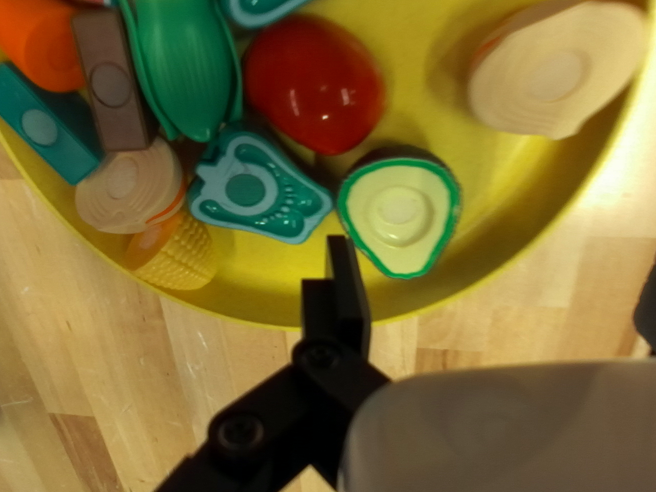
Report the point-to-point distance between the shiny red egg-shaped tomato @ column 314, row 81 and the glossy yellow plate @ column 515, row 207. [millimeters] Answer: 103
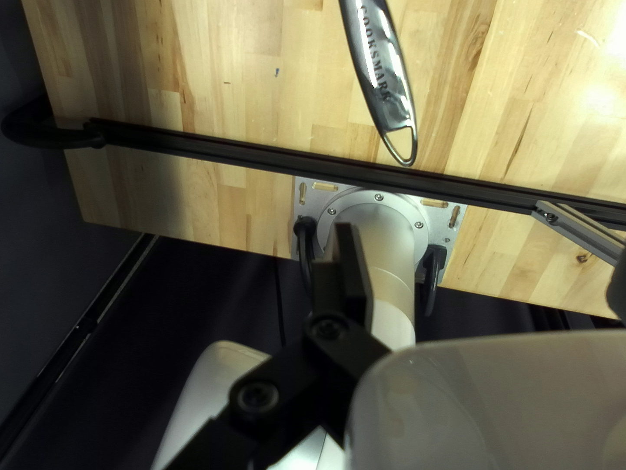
Report the point-to-point distance between the spot at pixel column 608, row 395 and the dark frame bar @ column 247, row 154. [millimeters] Answer: 450
